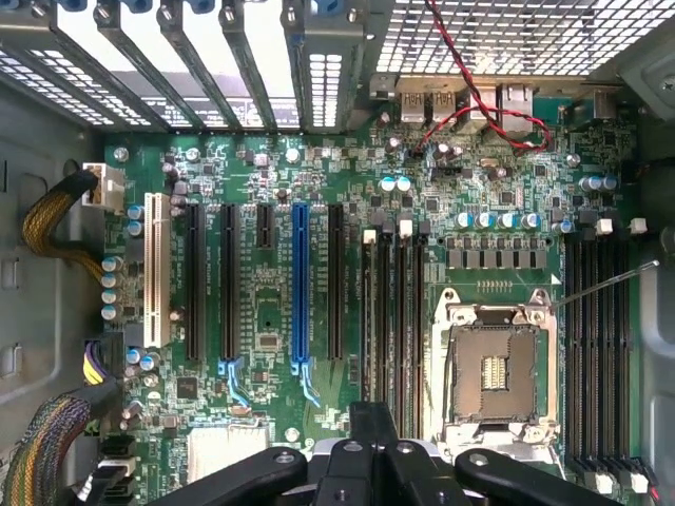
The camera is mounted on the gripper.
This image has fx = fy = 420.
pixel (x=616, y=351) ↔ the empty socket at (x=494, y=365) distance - 0.076 m
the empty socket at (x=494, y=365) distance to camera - 0.249 m
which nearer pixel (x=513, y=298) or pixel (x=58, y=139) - pixel (x=58, y=139)
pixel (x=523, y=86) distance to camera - 0.221 m
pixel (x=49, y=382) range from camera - 0.206 m
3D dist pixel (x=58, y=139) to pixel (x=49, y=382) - 0.124 m
